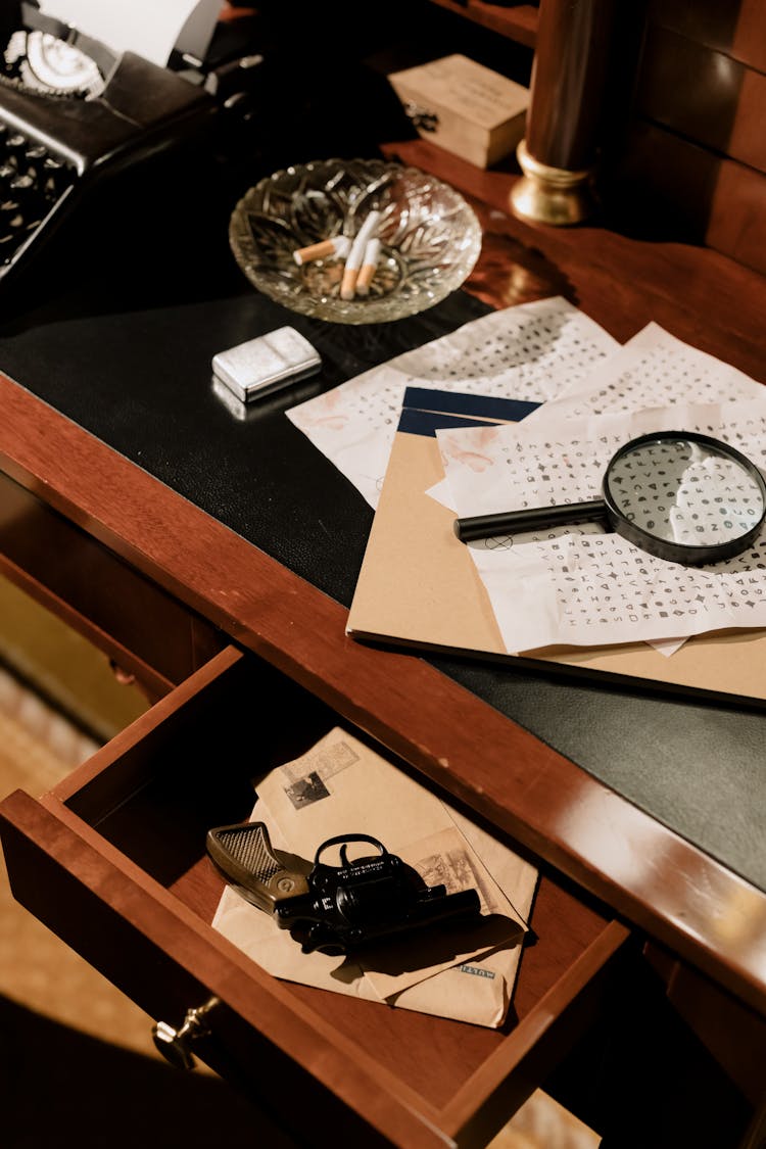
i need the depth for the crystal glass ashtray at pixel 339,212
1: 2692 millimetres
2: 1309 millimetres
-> 2
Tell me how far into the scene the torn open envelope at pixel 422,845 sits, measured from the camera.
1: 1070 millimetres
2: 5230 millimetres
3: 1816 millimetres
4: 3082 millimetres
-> 1
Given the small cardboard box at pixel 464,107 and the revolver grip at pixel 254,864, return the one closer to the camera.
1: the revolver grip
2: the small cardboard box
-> 1
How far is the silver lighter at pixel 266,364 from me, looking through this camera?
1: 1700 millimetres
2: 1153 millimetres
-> 2
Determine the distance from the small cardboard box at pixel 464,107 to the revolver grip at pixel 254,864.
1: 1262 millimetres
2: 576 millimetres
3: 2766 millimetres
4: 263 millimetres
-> 2
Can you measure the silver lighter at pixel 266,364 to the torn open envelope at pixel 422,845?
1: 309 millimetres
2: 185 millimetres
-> 1
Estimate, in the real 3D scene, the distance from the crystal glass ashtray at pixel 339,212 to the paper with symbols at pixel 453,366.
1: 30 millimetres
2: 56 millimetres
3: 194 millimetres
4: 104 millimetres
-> 3
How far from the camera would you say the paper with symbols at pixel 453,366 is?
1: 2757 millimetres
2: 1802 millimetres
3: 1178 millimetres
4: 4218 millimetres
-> 3
